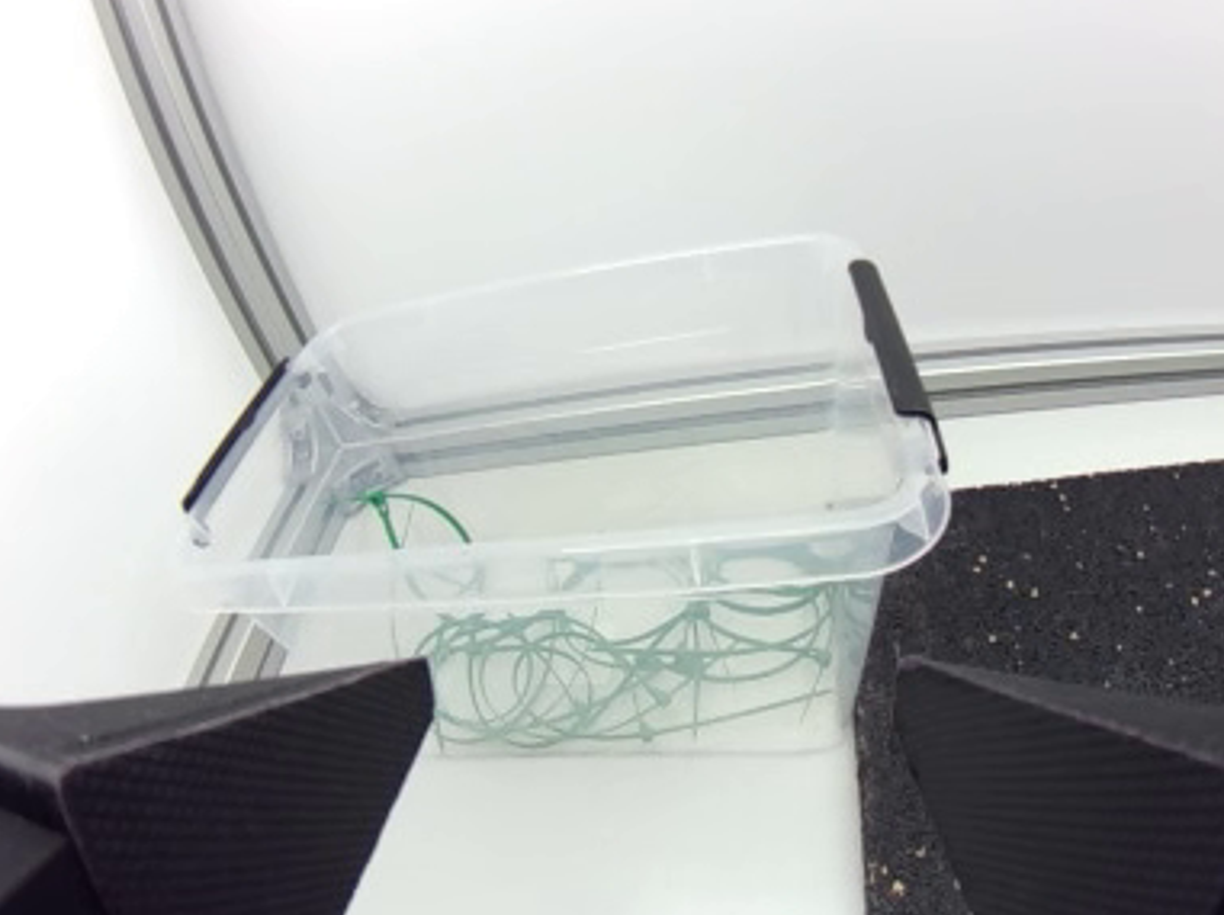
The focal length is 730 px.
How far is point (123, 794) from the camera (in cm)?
4.5
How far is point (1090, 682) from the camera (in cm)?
29.6
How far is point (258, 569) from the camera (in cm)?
22.3
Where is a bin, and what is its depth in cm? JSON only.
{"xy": [573, 483], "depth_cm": 49.5}
